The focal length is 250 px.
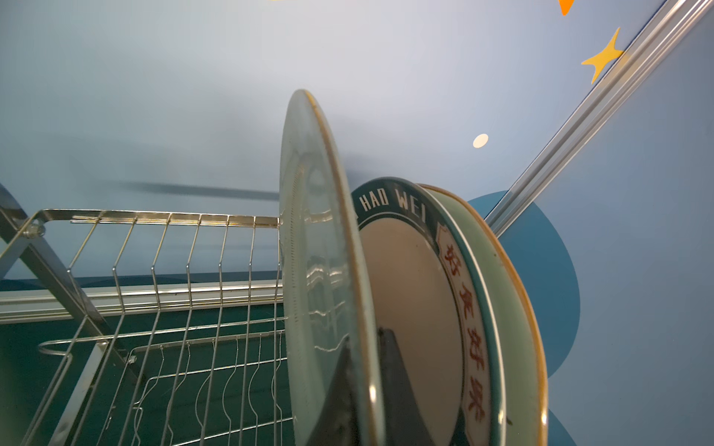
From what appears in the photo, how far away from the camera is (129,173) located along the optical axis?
30.6 centimetres

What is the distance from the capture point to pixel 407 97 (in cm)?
32.8

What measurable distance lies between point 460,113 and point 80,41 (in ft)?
1.38

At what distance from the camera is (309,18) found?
24.6 cm

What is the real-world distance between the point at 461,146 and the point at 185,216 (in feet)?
1.27

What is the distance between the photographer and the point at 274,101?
11.39 inches

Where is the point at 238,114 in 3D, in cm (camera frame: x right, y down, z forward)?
(-13.9, -9.6, 28.9)

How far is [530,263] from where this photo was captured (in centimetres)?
50.7

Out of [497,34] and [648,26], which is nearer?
[497,34]

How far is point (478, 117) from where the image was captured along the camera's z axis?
0.38 meters

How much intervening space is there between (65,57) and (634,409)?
0.79m

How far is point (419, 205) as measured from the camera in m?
0.14

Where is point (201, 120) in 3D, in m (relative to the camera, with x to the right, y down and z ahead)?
(-0.178, -0.088, 0.284)

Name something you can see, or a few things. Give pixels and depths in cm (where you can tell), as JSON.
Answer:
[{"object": "pale green plate", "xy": [513, 309], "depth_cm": 10.0}, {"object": "grey-green plate", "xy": [309, 251]}, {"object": "lettered plate", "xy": [409, 289]}]

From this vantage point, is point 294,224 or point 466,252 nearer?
point 466,252

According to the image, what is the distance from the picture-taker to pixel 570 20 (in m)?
0.32

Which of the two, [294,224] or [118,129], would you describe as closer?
[294,224]

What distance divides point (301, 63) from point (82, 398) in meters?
0.39
